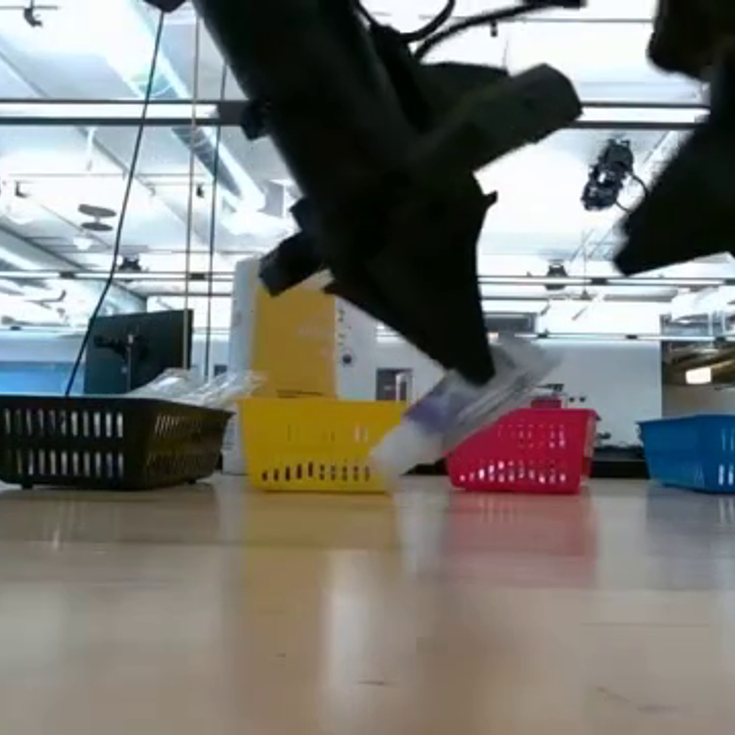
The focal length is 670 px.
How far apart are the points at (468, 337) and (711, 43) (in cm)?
17.3
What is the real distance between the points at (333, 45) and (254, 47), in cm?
3.1
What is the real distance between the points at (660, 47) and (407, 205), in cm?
16.2
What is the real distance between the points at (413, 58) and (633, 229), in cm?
11.3
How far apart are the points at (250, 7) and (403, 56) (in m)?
0.061
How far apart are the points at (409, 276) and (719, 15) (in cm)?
17.7
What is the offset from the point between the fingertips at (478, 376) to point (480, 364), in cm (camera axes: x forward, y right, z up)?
-0.7, 0.0, 0.5
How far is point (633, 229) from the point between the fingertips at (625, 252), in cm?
2.0
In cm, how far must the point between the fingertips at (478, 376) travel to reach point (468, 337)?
2.2
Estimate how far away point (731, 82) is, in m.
0.251
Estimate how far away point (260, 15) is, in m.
0.244
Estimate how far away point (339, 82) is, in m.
0.247
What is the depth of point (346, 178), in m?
0.245
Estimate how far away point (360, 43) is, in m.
0.253
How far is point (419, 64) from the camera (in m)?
0.269
